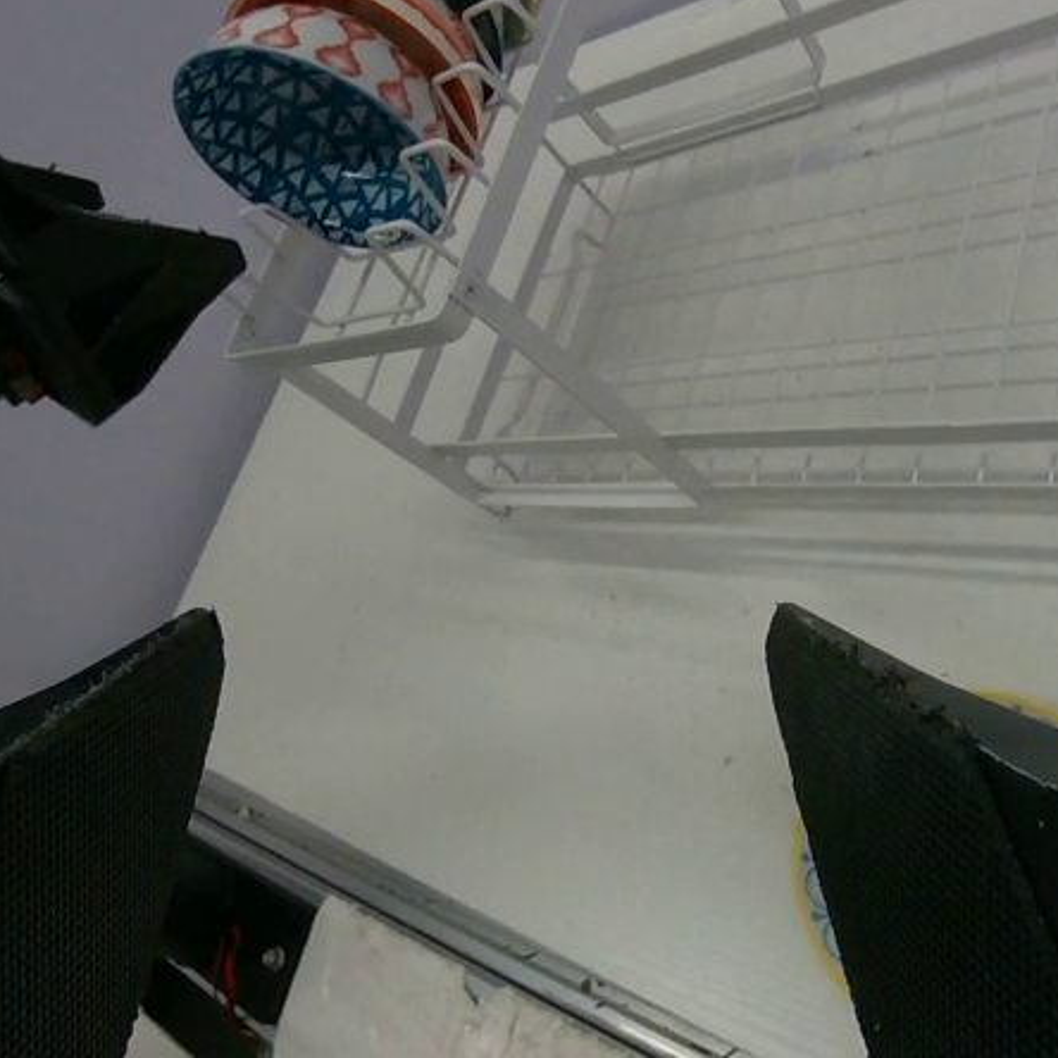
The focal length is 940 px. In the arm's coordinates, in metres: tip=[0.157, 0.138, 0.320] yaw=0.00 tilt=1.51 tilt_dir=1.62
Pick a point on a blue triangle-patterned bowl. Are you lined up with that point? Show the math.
Blue triangle-patterned bowl: at (301, 106)
Spot straight below the gripper: (1030, 923)
Offset right in the picture ≈ -0.110 m
Offset up in the picture ≈ 0.268 m
Picture right, in the arm's axes = (cos(yaw), sin(yaw)) = (cos(0.00), sin(0.00)) = (1.000, 0.000)
Picture up, in the arm's axes = (-sin(yaw), cos(yaw)) = (0.000, 1.000)
Move = offset right × picture right + offset up × picture up = -0.110 × (1.000, 0.000) + 0.268 × (0.000, 1.000) = (-0.110, 0.268) m
Target = tip + move = (0.157, 0.138) + (-0.110, 0.268) = (0.047, 0.406) m
Distance to move = √((-0.110)² + 0.268²) = 0.290 m
Lined up (within 0.02 m)? 0.290 ≥ 0.02, so no
